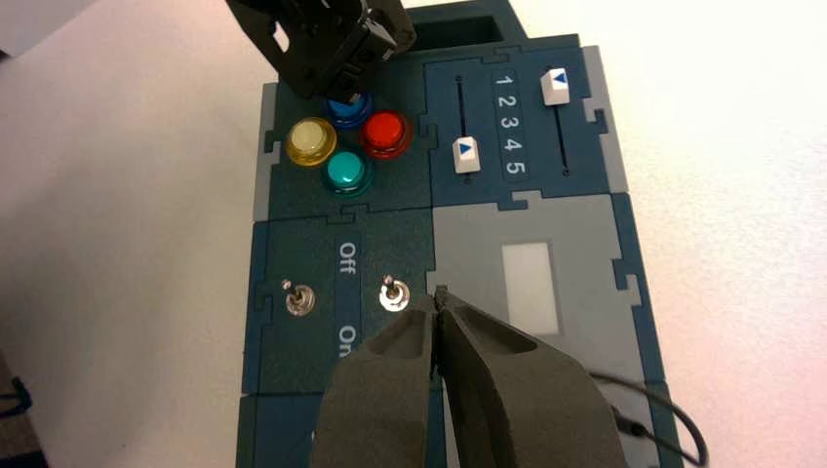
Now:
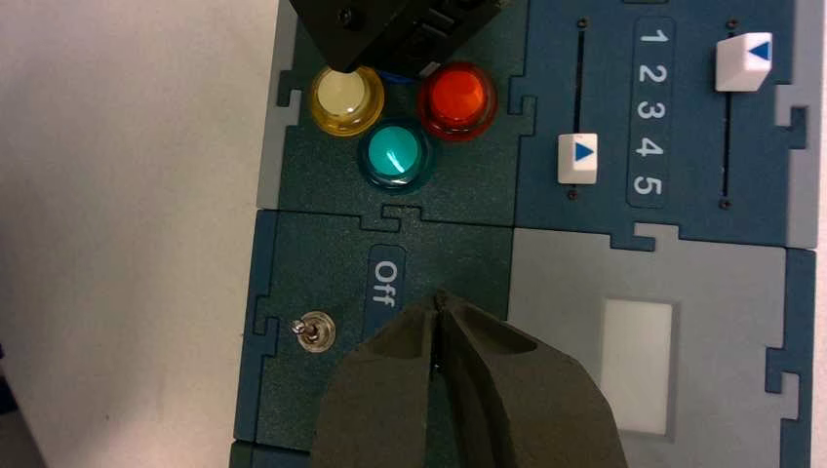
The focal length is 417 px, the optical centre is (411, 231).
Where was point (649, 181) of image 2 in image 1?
[516, 165]
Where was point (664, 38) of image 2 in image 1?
[510, 80]
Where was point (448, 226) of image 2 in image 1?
[387, 213]
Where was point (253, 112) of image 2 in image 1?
[245, 178]
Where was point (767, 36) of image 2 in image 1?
[562, 70]
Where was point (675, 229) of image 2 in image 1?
[538, 192]
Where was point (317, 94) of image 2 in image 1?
[291, 139]
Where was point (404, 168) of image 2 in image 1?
[353, 178]
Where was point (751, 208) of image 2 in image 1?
[583, 172]
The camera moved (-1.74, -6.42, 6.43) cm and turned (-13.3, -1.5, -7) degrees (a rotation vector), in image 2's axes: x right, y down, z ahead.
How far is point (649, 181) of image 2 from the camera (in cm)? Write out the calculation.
In image 1: (516, 165)
Lens distortion: small
Corrected for the turn = (516, 165) rotated by (13.3, 1.5, 7) degrees = (549, 75)
Parallax in y = 75 − 181 = -106 px
Pixels from centre = 75 − 231 = -156 px
Depth = (focal length × move down − pixels from centre × move ahead) / parallax = (417 × (-6.42) − (-156) × 6.43) / (-106) = (-2677.14 − (-1003.08)) / (-106) = -1674.06 / (-106) = 15.8 cm
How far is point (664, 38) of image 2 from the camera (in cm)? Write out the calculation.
In image 1: (510, 80)
Lens distortion: small
Corrected for the turn = (510, 80) rotated by (13.3, 1.5, 7) degrees = (561, -27)
Parallax in x = 561 − 664 = -103 px
Pixels from centre = 561 − 411 = 150 px
Depth = (focal length × move right − pixels from centre × move ahead) / parallax = (417 × (-1.74) − 150 × 6.43) / (-103) = (-725.58 − 964.5) / (-103) = -1690.08 / (-103) = 16.4 cm
